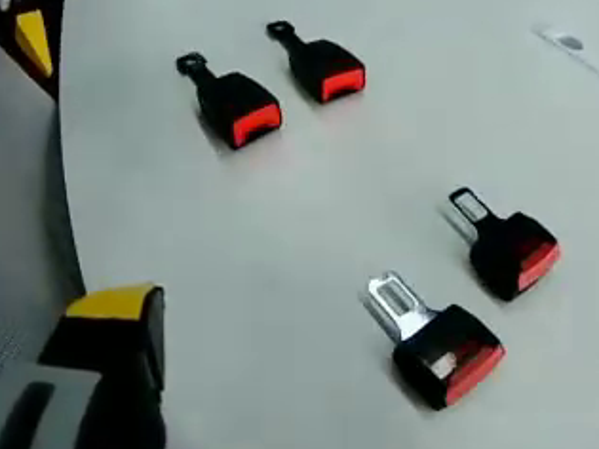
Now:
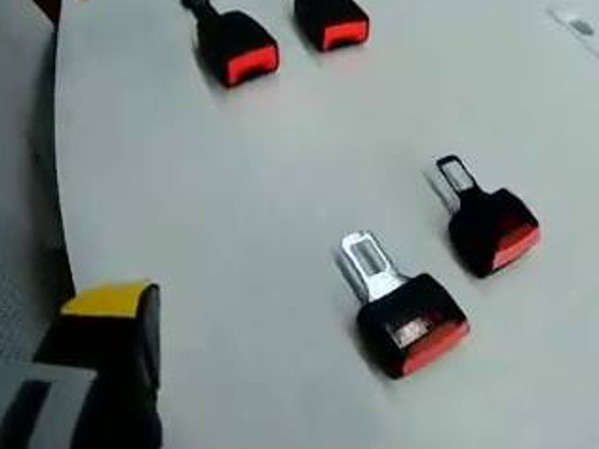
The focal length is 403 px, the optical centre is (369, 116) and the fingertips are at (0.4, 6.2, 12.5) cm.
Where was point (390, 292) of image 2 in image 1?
[422, 327]
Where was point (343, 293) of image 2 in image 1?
[376, 335]
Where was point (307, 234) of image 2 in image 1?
[330, 282]
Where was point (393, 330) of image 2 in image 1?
[431, 364]
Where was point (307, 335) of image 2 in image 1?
[343, 376]
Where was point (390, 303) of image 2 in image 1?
[423, 338]
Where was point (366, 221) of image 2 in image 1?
[388, 263]
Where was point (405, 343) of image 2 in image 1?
[445, 374]
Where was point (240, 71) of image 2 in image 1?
[245, 132]
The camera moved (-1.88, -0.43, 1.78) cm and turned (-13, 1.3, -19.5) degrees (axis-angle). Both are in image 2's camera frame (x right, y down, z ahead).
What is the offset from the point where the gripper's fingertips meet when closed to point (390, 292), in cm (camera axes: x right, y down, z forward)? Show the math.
In image 1: (422, 327)
Lens distortion: too large to triangulate
Estimated depth ≈ 20.8 cm
Right of the camera ≈ 1.2 cm
Down from the camera ≈ 9.7 cm
Offset = (right, down, depth) - fingertips = (1.2, 9.7, 20.8) - (0.4, 6.2, 12.5) = (0.8, 3.5, 8.3) cm
Would closing now pinch that exact spot? no
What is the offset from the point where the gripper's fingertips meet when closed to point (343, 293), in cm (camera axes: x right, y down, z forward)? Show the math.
In image 1: (376, 335)
Lens distortion: too large to triangulate
Estimated depth ≈ 22.0 cm
Right of the camera ≈ -1.5 cm
Down from the camera ≈ 10.4 cm
Offset = (right, down, depth) - fingertips = (-1.5, 10.4, 22.0) - (0.4, 6.2, 12.5) = (-1.9, 4.2, 9.5) cm
Would closing now pinch that exact spot? no
